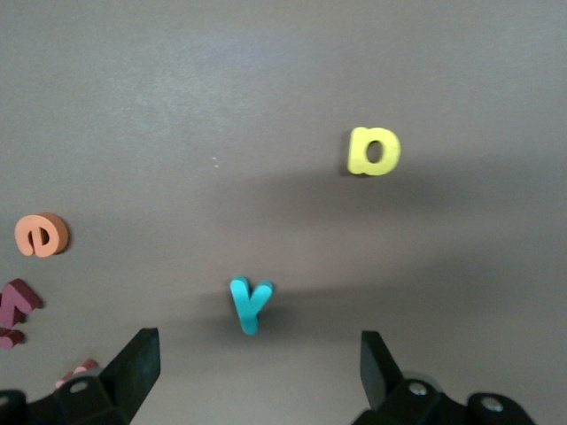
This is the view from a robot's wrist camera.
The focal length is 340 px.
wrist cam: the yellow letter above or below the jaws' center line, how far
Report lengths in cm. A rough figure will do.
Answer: 10 centimeters up
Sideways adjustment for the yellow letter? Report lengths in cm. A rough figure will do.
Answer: 5 centimeters to the right
